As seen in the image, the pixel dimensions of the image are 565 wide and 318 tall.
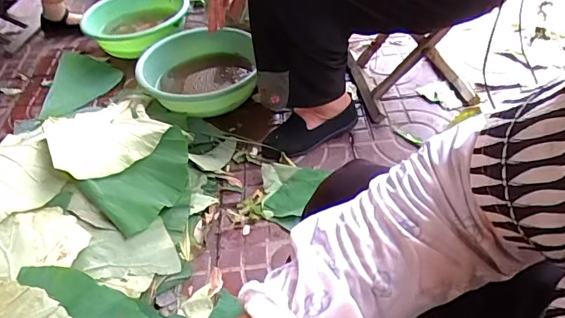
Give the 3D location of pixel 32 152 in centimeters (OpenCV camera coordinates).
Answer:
(-52.9, -1.4, 96.7)

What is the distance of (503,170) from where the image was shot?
0.26 metres

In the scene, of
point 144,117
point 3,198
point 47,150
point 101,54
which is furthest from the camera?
point 101,54

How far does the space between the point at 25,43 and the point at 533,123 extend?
5.878 feet

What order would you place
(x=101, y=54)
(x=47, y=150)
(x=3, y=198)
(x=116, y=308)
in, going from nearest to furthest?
1. (x=116, y=308)
2. (x=3, y=198)
3. (x=47, y=150)
4. (x=101, y=54)

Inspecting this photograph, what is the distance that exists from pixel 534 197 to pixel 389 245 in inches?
3.38

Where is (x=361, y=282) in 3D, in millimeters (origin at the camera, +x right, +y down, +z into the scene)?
(48, 75, 279)

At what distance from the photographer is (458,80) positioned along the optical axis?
1.14m

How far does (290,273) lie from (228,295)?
55.9 cm

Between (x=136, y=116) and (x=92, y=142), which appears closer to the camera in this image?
(x=92, y=142)

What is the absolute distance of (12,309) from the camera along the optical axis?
2.313 feet

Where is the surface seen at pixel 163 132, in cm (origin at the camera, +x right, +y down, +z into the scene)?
(-26.7, -5.9, 102.4)

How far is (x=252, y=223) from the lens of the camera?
92.6 centimetres

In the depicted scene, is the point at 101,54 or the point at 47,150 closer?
the point at 47,150

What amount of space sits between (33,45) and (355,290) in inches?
66.59

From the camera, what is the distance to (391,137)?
3.512ft

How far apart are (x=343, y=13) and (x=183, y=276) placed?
55.4cm

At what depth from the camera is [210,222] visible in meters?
0.94

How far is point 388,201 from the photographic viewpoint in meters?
0.30

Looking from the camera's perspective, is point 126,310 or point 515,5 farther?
point 515,5

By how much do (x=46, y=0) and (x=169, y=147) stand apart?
3.110 feet

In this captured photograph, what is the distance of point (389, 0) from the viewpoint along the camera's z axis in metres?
0.76

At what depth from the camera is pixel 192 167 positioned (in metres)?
1.02
